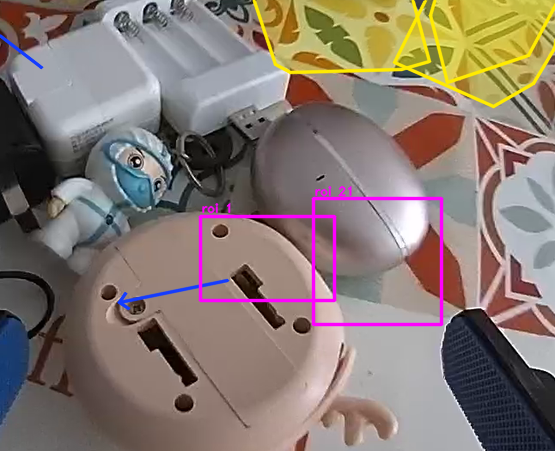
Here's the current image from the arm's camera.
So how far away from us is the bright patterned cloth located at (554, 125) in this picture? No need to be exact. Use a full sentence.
The range from the camera to the bright patterned cloth located at (554, 125) is 230 millimeters.
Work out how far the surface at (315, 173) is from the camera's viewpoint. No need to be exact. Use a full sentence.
The distance between the lens and the surface at (315, 173) is 159 millimeters.
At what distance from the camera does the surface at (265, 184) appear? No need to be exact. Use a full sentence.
From the viewpoint of this photo, the surface at (265, 184) is 165 millimeters away.
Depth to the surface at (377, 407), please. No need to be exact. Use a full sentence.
The surface at (377, 407) is at a depth of 126 millimeters.
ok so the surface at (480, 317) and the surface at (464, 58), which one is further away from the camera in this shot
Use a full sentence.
Given the surface at (480, 317) and the surface at (464, 58), the farther one from the lens is the surface at (464, 58).
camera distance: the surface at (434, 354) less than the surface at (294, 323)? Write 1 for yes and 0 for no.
0
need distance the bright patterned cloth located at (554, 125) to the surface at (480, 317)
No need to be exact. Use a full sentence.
In the real scene, the bright patterned cloth located at (554, 125) and the surface at (480, 317) are separated by 165 millimeters, point to point.
